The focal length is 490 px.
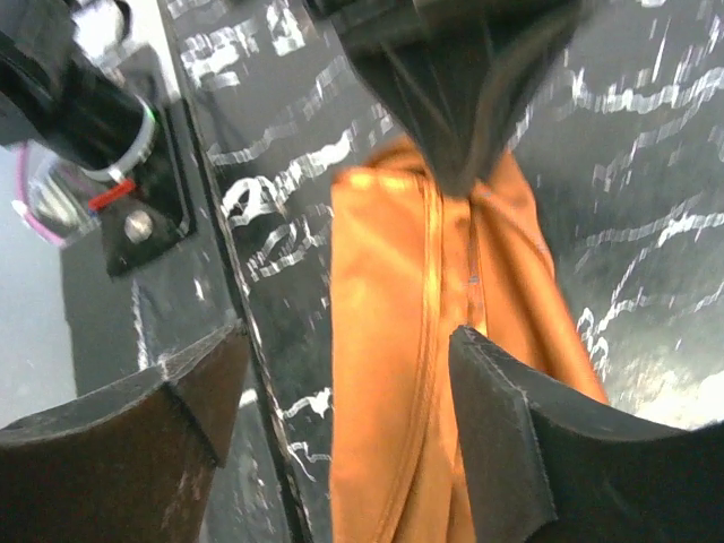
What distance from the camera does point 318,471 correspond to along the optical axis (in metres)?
0.224

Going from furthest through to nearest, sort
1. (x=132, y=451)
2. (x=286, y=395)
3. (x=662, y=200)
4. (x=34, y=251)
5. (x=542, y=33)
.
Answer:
(x=34, y=251), (x=286, y=395), (x=662, y=200), (x=542, y=33), (x=132, y=451)

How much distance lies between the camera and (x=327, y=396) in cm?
23.5

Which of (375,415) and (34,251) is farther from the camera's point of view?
(34,251)

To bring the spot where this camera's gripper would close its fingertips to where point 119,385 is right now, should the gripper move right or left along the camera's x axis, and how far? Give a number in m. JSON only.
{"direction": "left", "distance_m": 0.042}

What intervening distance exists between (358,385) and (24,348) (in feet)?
0.853

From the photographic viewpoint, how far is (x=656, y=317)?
0.190m

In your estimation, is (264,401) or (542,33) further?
(264,401)

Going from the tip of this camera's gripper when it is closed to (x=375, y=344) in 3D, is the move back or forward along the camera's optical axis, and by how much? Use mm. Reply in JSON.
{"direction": "forward", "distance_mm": 71}

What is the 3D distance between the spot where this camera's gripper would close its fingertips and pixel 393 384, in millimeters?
73

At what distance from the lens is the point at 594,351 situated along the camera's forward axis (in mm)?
195

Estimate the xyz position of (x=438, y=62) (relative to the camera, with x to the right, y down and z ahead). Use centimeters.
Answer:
(2.6, -7.0, 16.3)

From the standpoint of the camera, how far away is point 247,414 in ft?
0.830

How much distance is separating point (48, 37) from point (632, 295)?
311 mm

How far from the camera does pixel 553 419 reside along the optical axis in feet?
0.237

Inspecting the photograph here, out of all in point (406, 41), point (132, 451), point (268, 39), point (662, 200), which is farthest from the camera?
point (268, 39)

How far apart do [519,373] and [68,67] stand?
0.998 feet

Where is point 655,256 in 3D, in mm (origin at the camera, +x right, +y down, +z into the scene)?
(120, -6, 197)

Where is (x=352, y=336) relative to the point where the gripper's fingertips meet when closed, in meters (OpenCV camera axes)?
(0.001, 0.011, 0.075)

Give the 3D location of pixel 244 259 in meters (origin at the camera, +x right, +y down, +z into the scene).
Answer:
(-0.067, -0.007, 0.284)

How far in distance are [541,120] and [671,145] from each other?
58 mm

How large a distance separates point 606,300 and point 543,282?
0.095 ft

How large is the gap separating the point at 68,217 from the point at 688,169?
391 millimetres

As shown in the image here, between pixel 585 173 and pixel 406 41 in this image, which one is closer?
pixel 406 41

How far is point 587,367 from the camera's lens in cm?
18.4

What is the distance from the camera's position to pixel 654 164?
210mm

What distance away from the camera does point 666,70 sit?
8.71 inches
